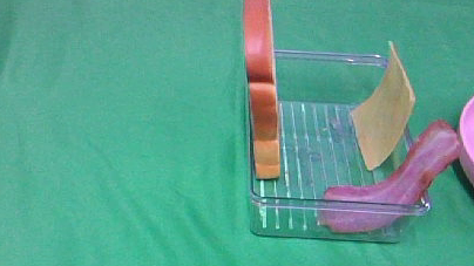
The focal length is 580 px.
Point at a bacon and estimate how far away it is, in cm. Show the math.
Location: (435, 149)
Opposite edges: (328, 225), (458, 143)
Apparent size = √((458 − 328)² + (225 − 143)²) = 154 px
Actual size ≈ 11.1 cm
Distance from the camera = focal length × actual size ÷ apparent size = 580 × 11.1 ÷ 154 = 41.8 cm
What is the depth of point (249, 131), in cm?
47.3
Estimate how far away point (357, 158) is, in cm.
52.8
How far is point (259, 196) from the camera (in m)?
0.45
